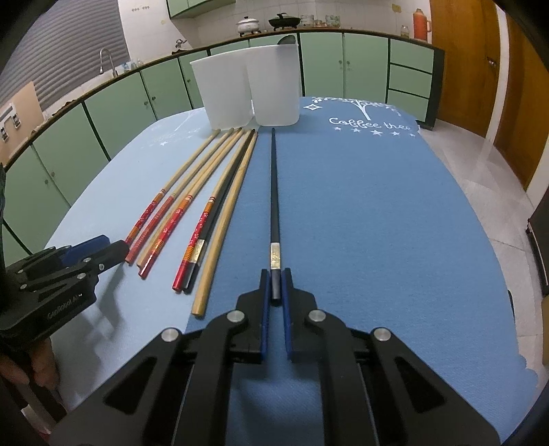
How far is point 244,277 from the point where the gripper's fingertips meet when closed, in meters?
0.02

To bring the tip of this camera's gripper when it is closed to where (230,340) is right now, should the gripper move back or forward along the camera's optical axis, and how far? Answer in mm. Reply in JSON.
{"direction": "back", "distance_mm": 64}

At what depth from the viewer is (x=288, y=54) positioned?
20.1 centimetres

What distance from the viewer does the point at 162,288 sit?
0.13 metres

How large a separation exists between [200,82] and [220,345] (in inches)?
12.44

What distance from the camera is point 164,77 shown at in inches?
47.88

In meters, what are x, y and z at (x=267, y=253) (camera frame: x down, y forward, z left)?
(0.020, 0.143, 0.006)

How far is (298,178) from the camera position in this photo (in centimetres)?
19.4

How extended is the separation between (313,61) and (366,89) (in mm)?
500

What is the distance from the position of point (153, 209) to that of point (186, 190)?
42 millimetres

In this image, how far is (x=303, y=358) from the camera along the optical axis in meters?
0.06

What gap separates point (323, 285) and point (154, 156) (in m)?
0.31

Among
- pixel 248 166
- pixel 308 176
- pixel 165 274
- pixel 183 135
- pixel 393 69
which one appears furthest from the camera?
pixel 393 69

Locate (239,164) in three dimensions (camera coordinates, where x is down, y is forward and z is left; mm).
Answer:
(-66, 223, 40)

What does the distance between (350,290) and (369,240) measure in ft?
0.14

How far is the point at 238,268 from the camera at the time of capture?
0.451ft

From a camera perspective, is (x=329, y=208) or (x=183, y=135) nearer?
(x=329, y=208)

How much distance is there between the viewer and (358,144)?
22.8 centimetres

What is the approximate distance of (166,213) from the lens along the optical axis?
7.25 inches

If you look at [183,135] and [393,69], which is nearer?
[183,135]

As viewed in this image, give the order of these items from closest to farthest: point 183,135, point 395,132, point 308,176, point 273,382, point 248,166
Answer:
point 273,382, point 308,176, point 248,166, point 395,132, point 183,135

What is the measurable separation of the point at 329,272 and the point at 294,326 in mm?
62

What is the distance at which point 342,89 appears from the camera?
145.6 cm

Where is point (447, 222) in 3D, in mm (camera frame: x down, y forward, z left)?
(-1, 138, -151)

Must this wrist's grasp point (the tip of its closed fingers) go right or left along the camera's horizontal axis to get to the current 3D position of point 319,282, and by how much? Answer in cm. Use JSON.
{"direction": "right", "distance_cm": 2.6}

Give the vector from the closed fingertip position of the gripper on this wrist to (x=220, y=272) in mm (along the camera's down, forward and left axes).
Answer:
(-4, 8, 38)

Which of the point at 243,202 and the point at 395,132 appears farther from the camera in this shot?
the point at 395,132
